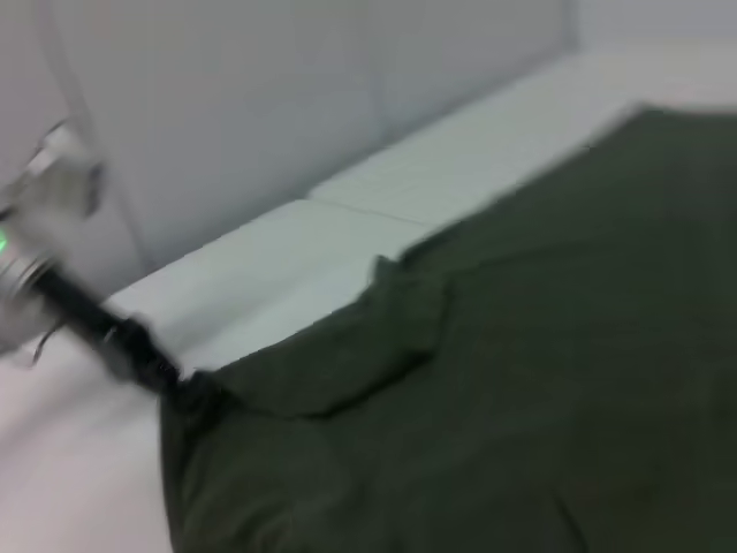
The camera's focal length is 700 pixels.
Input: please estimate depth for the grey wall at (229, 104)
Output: 36.8 inches.
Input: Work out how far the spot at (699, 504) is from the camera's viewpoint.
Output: 13.4 inches.
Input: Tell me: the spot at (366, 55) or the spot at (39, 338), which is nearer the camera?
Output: The spot at (39, 338).
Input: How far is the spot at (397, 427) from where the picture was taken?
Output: 18.5 inches.
